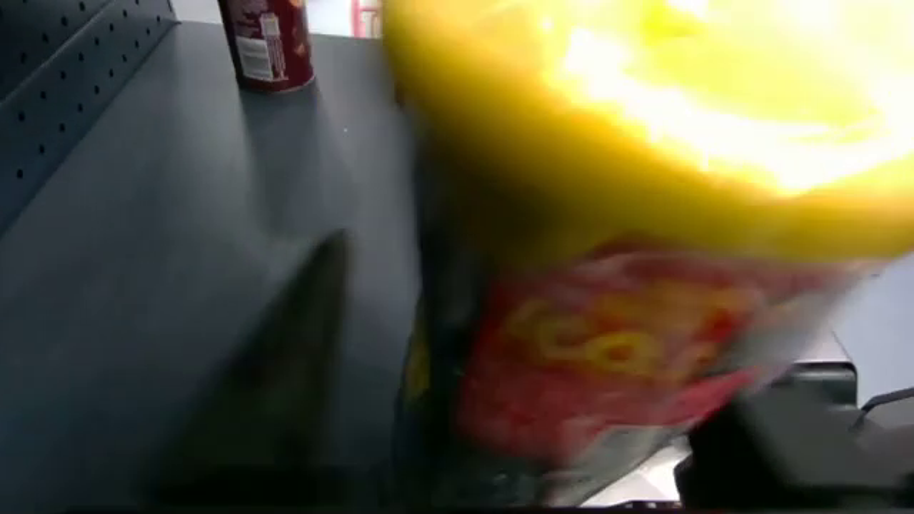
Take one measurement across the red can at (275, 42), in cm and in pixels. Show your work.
Real size ≈ 6.1 cm
Opposite edges: (230, 49), (307, 38)
Size in pixels = √((307 − 230)² + (49 − 38)²) = 78 px
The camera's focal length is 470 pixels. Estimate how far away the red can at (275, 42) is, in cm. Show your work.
Depth = focal length × real size ÷ size in pixels = 470 × 6.1 ÷ 78 = 36.8 cm
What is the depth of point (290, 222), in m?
0.307
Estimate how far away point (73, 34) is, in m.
0.348
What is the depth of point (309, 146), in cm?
36.2
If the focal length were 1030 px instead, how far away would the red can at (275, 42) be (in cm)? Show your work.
Depth = focal length × real size ÷ size in pixels = 1030 × 6.1 ÷ 78 = 80.6 cm
